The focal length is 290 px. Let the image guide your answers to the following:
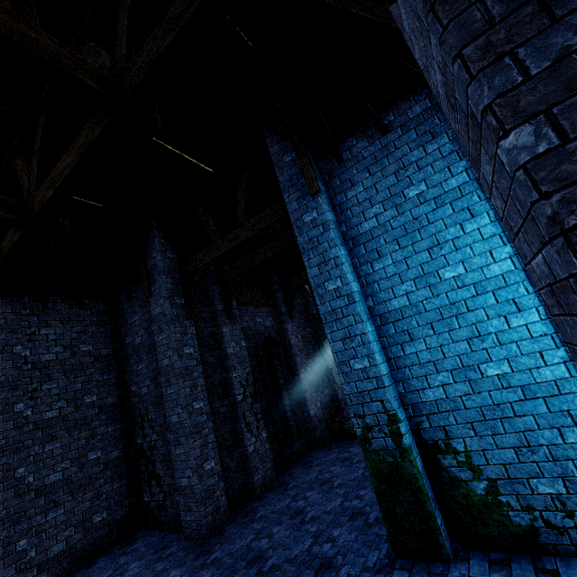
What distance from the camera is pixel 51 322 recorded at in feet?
28.0

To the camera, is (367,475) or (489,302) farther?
(367,475)

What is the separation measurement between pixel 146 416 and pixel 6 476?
3.06 meters

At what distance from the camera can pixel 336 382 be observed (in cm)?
1455

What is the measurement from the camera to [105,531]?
7.79m

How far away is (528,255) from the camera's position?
6.32 ft

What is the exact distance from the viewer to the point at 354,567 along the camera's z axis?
452 cm

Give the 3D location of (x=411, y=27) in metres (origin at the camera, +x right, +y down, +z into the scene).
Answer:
(0.99, -2.09, 2.31)

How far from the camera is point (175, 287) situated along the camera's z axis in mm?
8555

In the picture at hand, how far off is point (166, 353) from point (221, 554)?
4.62 meters

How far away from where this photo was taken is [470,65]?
1.59 m

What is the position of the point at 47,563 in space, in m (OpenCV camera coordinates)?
(-5.64, 6.44, 6.74)

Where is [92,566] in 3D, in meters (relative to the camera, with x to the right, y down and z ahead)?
(-4.72, 6.70, 6.95)

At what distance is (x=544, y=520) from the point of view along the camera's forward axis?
12.5 feet

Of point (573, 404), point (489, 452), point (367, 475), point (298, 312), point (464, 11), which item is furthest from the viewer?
point (298, 312)

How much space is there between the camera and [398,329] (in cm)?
499

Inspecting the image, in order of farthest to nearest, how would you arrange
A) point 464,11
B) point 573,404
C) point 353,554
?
1. point 353,554
2. point 573,404
3. point 464,11

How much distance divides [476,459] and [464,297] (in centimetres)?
240

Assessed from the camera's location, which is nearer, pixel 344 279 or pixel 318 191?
pixel 344 279

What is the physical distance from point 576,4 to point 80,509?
11.6 meters

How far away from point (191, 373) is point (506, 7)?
8371 mm

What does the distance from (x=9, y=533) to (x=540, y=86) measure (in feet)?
36.4

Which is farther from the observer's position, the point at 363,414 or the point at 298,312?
the point at 298,312
